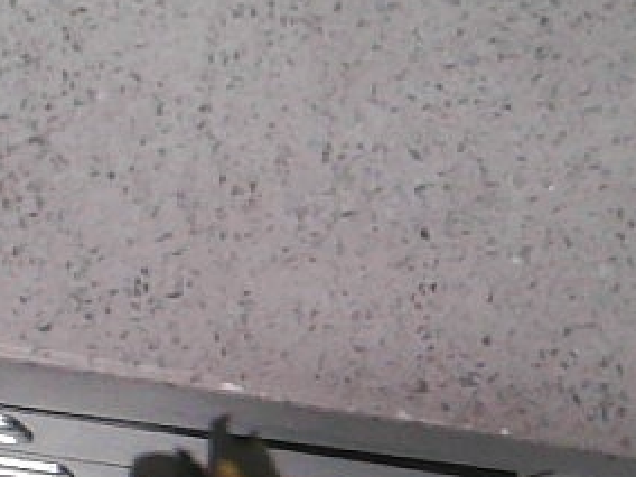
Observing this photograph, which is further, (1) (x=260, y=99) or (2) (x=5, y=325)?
(1) (x=260, y=99)

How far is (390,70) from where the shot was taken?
0.907 feet

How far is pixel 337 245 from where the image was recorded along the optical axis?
0.857 ft

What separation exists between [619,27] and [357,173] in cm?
7.7

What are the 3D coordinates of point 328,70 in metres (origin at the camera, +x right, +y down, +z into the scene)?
(0.002, -0.041, 0.274)

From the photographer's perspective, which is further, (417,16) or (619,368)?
(417,16)

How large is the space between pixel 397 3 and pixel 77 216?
3.82 inches

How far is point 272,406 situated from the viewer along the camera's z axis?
0.840 feet

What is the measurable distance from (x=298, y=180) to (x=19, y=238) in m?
0.068

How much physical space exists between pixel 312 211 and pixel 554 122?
0.209ft

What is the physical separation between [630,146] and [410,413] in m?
0.086

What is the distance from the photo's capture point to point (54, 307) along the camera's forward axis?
248mm

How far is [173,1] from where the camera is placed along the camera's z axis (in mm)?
275

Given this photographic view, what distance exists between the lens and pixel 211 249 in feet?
0.843

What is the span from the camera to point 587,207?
10.69 inches

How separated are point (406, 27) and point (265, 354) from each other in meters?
0.091

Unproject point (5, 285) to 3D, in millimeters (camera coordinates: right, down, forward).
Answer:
(-72, 11, 248)

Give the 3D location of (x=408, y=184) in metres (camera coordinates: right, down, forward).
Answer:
(0.021, -0.013, 0.268)

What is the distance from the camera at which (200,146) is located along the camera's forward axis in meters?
0.264

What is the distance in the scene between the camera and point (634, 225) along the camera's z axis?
0.272 m

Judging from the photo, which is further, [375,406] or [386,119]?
[386,119]
